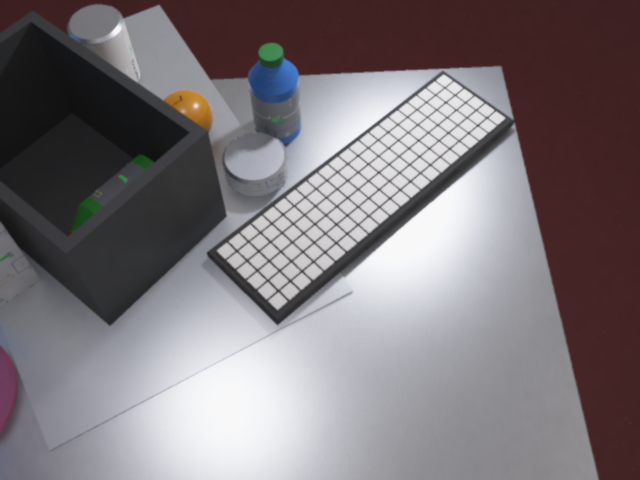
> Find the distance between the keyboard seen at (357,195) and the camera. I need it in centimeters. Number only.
95.6
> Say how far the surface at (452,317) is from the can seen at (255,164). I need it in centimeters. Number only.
31.3
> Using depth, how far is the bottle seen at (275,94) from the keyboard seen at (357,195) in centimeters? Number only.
16.4
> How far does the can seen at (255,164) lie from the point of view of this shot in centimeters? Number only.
96.2
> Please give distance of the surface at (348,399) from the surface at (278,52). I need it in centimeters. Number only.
42.4
